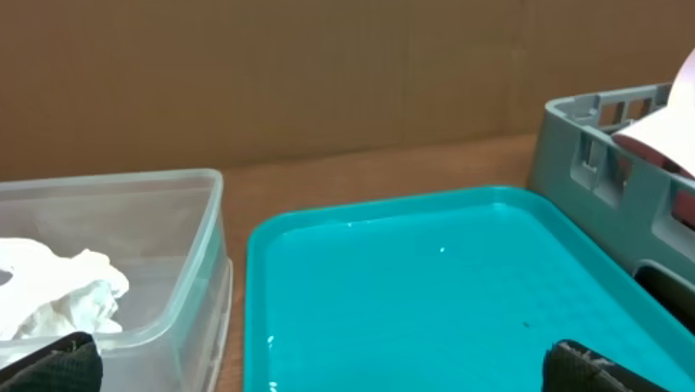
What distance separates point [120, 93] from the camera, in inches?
21.8 in.
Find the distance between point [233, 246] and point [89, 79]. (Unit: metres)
It's about 0.285 m.
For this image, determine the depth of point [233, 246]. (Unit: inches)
It's 18.2 in away.
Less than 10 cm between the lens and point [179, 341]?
no
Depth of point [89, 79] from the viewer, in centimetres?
Roughly 54.1 cm.
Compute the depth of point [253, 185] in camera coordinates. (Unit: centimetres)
Looks like 57.6 cm.
